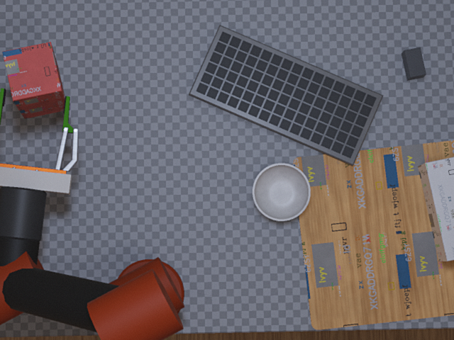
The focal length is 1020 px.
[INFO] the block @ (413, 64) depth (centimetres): 171
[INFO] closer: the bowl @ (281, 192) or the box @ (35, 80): box
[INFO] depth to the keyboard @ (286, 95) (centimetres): 171
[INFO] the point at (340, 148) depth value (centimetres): 170
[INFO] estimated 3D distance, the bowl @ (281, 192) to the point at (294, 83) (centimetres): 18
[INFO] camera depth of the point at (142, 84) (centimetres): 173
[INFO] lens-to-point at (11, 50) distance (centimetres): 147
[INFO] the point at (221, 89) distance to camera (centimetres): 171
